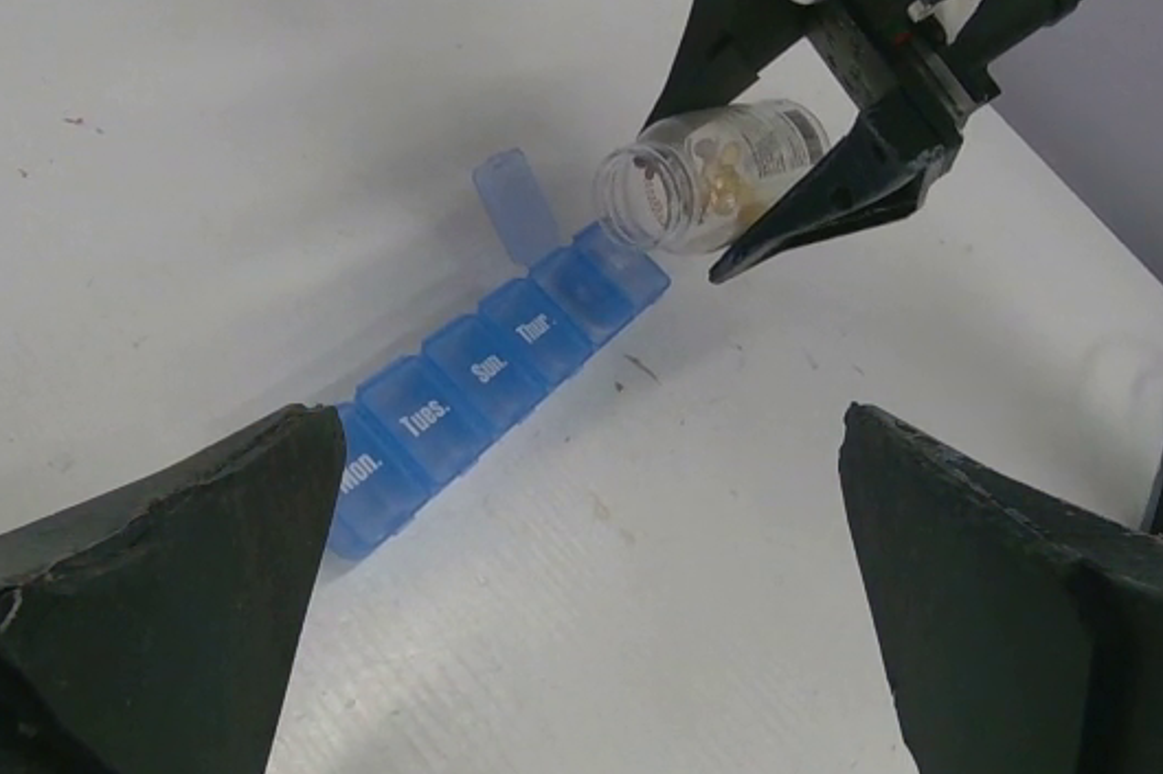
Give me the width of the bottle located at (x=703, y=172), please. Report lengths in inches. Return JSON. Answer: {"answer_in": 1.8}
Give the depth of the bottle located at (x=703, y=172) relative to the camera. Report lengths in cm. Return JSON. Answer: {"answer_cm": 29.1}
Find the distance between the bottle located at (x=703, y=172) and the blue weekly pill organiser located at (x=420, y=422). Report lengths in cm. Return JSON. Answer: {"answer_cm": 12.5}
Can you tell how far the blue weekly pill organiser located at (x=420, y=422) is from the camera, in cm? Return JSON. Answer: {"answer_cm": 25.7}
